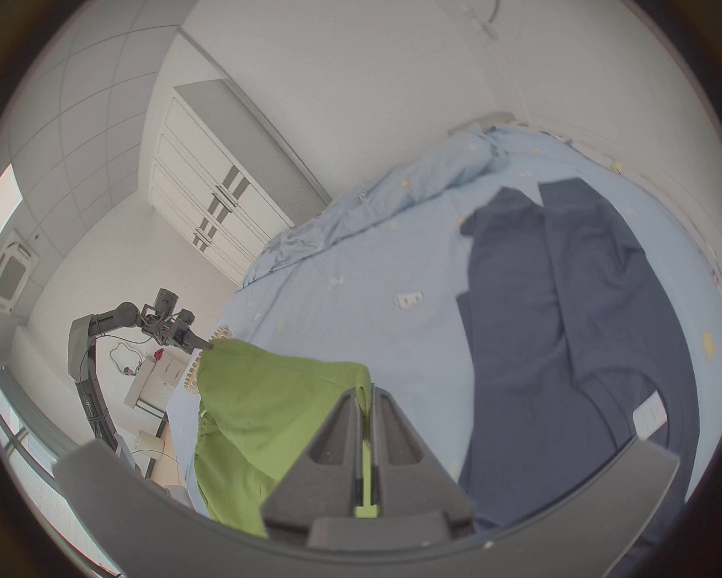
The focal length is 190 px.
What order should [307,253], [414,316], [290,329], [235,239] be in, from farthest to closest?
[235,239] > [307,253] > [290,329] > [414,316]

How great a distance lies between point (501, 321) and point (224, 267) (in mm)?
2676

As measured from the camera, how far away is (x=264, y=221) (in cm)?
144.3

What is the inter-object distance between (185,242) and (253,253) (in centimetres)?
118.4

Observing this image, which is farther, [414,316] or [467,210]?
[467,210]

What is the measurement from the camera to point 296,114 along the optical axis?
3.860 feet

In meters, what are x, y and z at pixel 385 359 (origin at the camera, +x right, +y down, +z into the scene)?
(0.036, 0.100, 0.268)

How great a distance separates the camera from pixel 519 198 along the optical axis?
0.935 feet

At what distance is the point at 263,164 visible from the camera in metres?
1.236

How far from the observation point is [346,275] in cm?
48.9

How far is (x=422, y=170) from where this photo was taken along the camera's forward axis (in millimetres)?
512

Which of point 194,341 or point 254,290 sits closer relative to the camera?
point 194,341

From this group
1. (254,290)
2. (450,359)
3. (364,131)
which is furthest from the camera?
(364,131)

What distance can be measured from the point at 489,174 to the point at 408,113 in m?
1.095

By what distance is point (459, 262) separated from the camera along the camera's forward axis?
0.300 meters

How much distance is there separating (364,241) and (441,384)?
1.471 ft

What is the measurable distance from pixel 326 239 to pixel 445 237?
17.89 inches

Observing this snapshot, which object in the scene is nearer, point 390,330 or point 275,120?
point 390,330

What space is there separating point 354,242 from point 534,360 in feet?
1.770

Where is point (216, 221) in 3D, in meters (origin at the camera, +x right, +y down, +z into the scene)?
(-1.378, -0.649, 1.547)

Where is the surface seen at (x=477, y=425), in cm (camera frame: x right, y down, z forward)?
(10.9, 12.6, 14.0)

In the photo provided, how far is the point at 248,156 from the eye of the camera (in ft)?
3.716

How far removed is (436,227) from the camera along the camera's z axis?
1.314 ft
